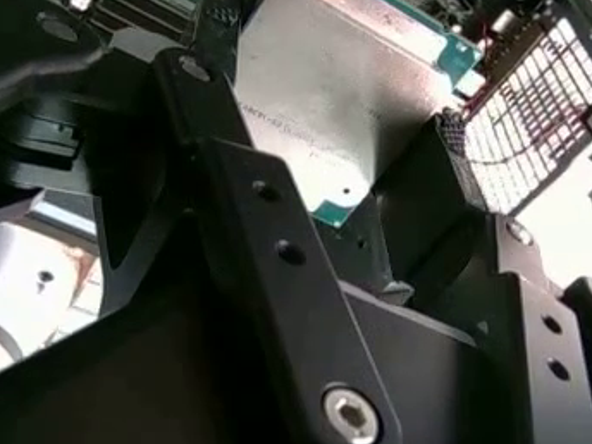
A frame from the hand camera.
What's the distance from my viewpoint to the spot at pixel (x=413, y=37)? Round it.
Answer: In camera coordinates, the spot at pixel (x=413, y=37) has a depth of 6in.
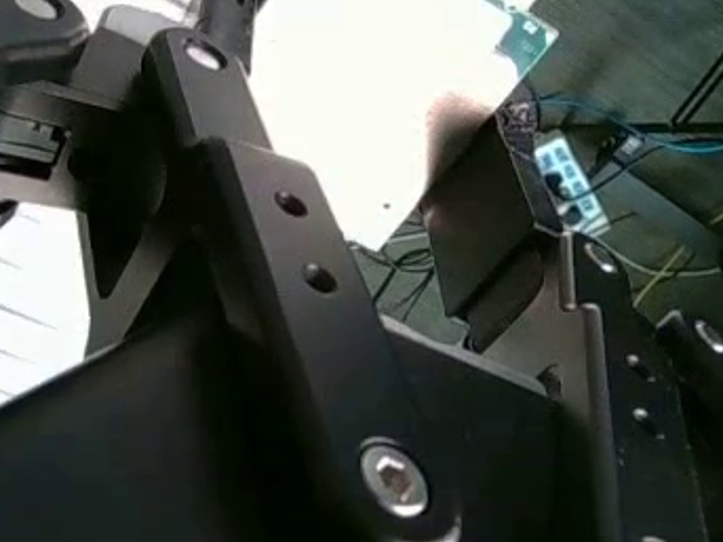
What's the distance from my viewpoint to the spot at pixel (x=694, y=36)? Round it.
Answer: In camera coordinates, the spot at pixel (x=694, y=36) has a depth of 50in.
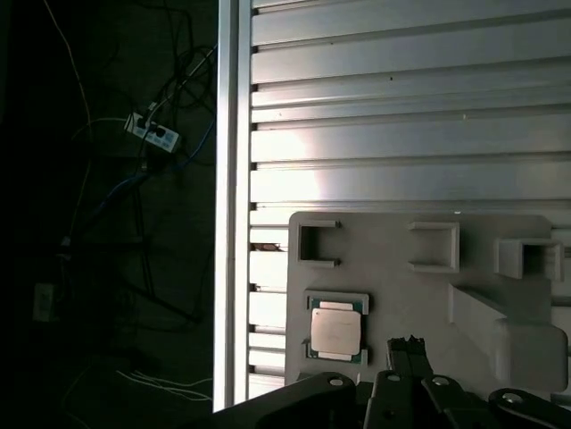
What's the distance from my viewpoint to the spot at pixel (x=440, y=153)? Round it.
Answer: In camera coordinates, the spot at pixel (x=440, y=153) has a depth of 12in.
